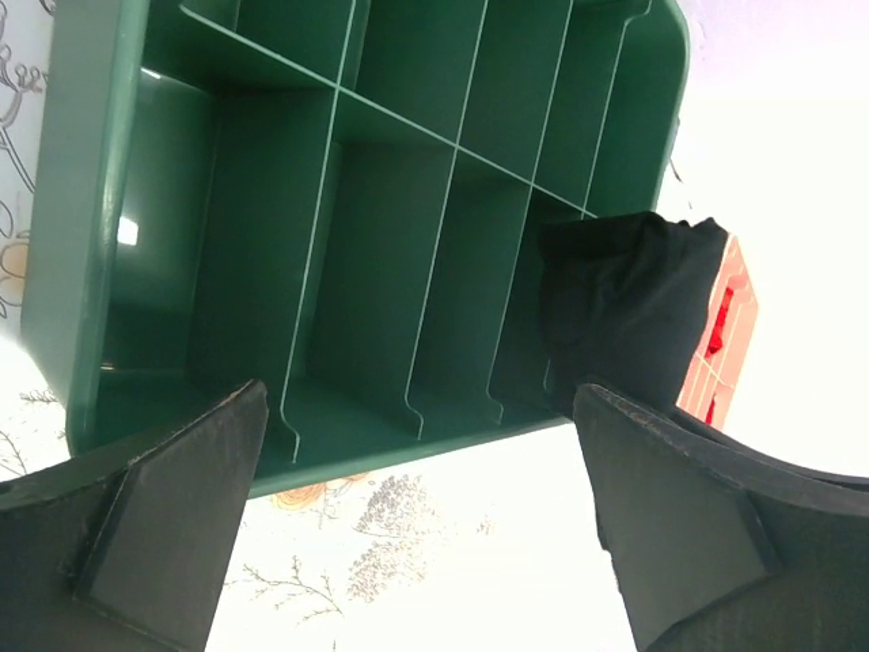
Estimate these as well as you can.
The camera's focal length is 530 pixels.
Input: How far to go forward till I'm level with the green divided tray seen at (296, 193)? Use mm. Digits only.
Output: 55
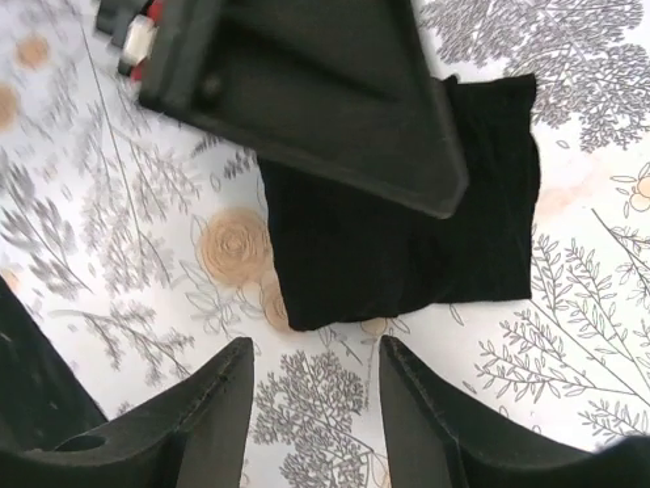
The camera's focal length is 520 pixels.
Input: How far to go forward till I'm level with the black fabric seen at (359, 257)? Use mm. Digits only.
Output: 67
